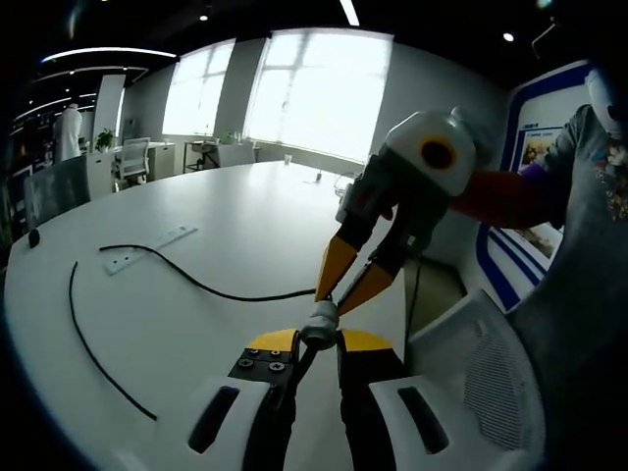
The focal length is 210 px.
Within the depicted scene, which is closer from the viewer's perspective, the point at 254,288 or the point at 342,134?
the point at 254,288

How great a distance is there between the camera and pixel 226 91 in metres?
2.654

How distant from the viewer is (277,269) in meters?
0.450

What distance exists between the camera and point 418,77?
5.356ft

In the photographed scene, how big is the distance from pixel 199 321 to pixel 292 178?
1.206m

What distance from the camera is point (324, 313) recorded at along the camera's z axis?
0.383 ft

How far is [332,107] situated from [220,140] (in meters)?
1.941

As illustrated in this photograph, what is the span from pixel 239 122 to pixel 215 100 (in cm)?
90.3

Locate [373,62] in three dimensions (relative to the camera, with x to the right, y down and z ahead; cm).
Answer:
(68.4, -216.2, 182.3)

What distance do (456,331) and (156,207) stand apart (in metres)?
0.900

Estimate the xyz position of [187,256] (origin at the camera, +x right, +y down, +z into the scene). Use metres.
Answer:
(-0.297, 0.045, 0.407)

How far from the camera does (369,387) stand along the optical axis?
0.185ft

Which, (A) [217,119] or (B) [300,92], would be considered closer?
(B) [300,92]

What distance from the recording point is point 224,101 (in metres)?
2.727

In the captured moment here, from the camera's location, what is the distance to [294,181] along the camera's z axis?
4.273 ft

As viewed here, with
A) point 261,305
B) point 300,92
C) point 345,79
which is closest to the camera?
point 261,305

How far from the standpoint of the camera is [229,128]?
286.3 centimetres
